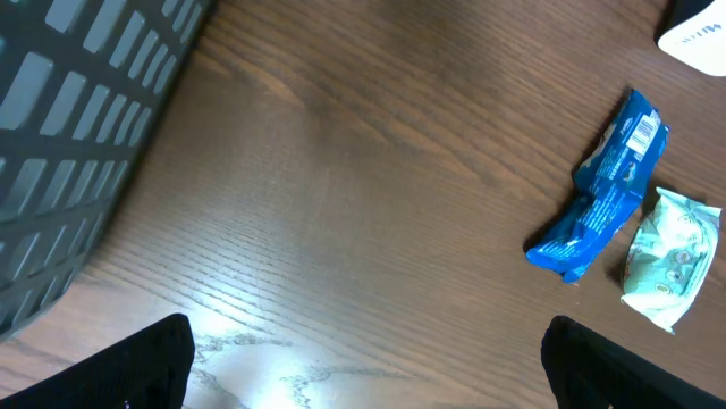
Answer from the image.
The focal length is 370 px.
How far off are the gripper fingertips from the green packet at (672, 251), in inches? Roughly 14.2 inches
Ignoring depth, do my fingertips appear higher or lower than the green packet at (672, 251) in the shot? Lower
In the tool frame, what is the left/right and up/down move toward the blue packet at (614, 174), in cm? Right by 20.5 centimeters, down by 3.7 centimeters
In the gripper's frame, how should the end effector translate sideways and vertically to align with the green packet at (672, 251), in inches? Right by 10.8 inches, down by 4.3 inches
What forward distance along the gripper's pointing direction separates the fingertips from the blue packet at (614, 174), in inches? Roughly 8.3 inches
